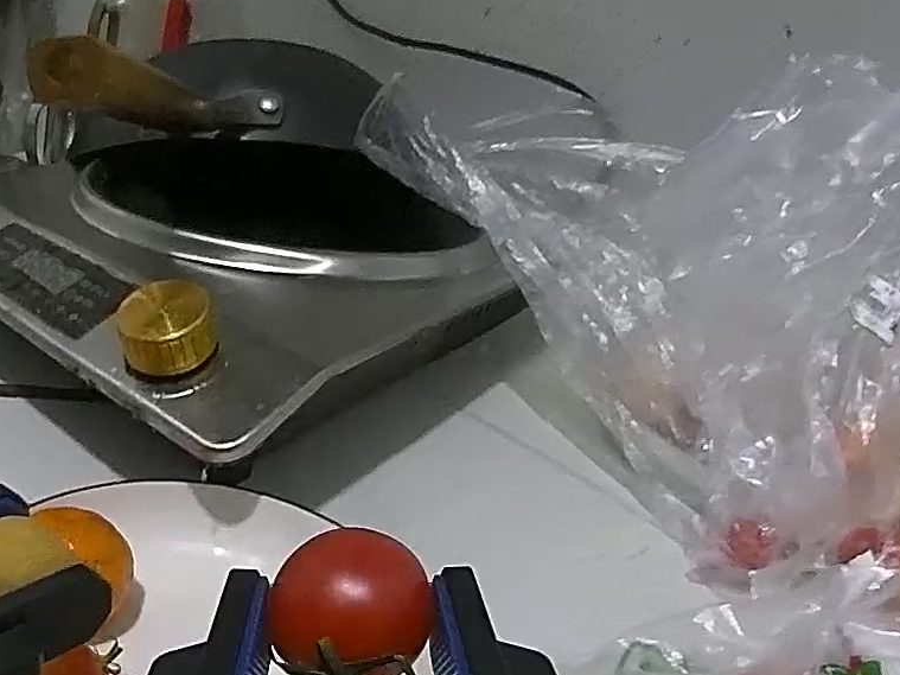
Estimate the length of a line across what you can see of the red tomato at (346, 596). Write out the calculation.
Real span ≈ 2.3 cm
Edge pixels: (339, 529), (355, 665)
Apparent span = sqrt((355 - 339)^2 + (665 - 529)^2) = 137 px
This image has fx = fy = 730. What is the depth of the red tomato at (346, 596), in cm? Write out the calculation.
Distance = focal length * real span / apparent span = 730 * 2.3 / 137 = 12.3 cm
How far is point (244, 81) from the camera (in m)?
0.464
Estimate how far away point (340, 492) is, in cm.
34.9
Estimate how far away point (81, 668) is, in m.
0.195
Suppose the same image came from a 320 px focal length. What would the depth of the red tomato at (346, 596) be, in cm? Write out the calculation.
Distance = focal length * real span / apparent span = 320 * 2.3 / 137 = 5.4 cm
